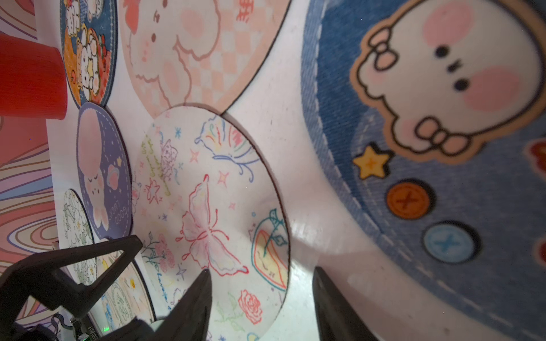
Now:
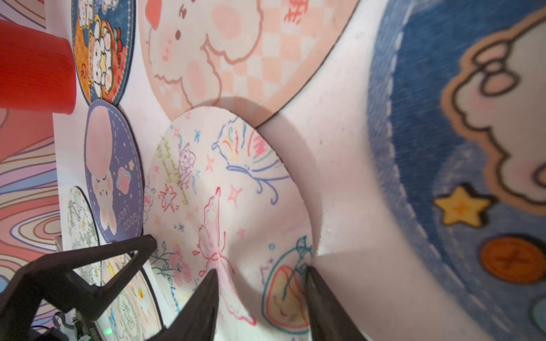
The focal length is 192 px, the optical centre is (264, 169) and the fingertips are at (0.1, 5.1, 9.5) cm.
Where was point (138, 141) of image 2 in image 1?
[124, 138]
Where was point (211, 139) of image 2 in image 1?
[193, 135]
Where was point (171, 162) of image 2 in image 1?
[154, 157]
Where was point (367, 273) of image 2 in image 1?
[312, 230]
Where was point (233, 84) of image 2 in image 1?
[201, 78]
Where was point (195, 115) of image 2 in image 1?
[174, 114]
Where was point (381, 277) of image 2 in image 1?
[323, 231]
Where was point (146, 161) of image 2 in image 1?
[132, 157]
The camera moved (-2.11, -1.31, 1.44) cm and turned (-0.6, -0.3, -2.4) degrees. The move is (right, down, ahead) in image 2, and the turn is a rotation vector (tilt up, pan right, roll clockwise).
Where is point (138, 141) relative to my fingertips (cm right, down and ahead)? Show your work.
Same point in image 1: (124, 138)
Lens distortion: small
Corrected for the turn = (124, 138) rotated by (0.6, 0.3, 2.4) degrees = (127, 130)
Shift in x = 127 − 138 = -11 px
Pixels from centre = 127 − 264 = -137 px
Depth = (focal length × move right − pixels from centre × move ahead) ÷ shift = (192 × (-2.11) − (-137) × 1.44) ÷ (-11) = (-405.12 − (-197.28)) ÷ (-11) = -207.84 ÷ (-11) = 18.9 cm
Right of the camera ≈ -12.4 cm
Down from the camera ≈ -2.6 cm
From the fingertips = (right, down, depth) − fingertips = (-12.4, -2.6, 18.9) − (0.1, 5.1, 9.5) = (-12.5, -7.7, 9.4) cm
Between the fingers? no
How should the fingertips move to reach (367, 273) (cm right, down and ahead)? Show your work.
Same point in image 1: (312, 230)
Lens distortion: small
Corrected for the turn = (312, 230) rotated by (0.6, 0.3, 2.4) degrees = (310, 230)
Shift in x = 310 − 367 = -57 px
Pixels from centre = 310 − 264 = 46 px
Depth = (focal length × move right − pixels from centre × move ahead) ÷ shift = (192 × (-2.11) − 46 × 1.44) ÷ (-57) = (-405.12 − 66.24) ÷ (-57) = -471.36 ÷ (-57) = 8.3 cm
Right of the camera ≈ 4.5 cm
Down from the camera ≈ 4.2 cm
From the fingertips = (right, down, depth) − fingertips = (4.5, 4.2, 8.3) − (0.1, 5.1, 9.5) = (4.4, -0.9, -1.2) cm
Between the fingers? maybe
